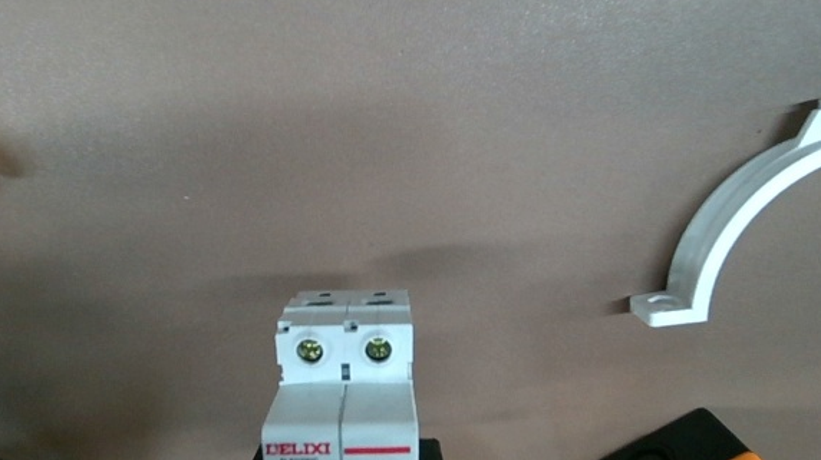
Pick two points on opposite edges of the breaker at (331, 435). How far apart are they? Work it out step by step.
Actual span ≈ 3.7 cm
Edges: (261, 440), (417, 431)
Span in the image = √((417 − 261)² + (440 − 431)²) = 156 px
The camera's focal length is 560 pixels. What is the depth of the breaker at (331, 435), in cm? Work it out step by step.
Distance = focal length × actual span ÷ span in the image = 560 × 3.7 ÷ 156 = 13.3 cm
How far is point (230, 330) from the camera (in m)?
0.226
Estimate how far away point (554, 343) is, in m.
0.228
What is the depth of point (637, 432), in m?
0.242
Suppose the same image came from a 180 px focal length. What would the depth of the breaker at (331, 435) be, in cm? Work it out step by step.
Distance = focal length × actual span ÷ span in the image = 180 × 3.7 ÷ 156 = 4.3 cm
